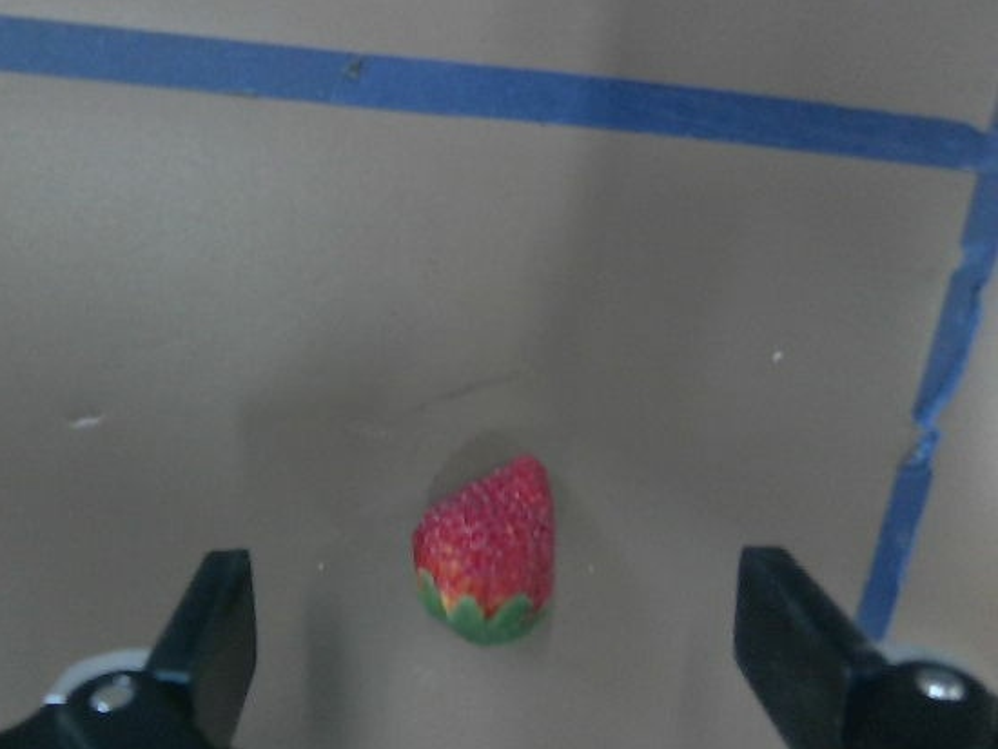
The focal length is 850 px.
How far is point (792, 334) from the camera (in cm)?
18.6
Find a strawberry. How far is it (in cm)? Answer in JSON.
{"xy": [483, 541], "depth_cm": 17.1}
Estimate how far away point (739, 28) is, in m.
0.166
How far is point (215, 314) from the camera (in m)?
0.172
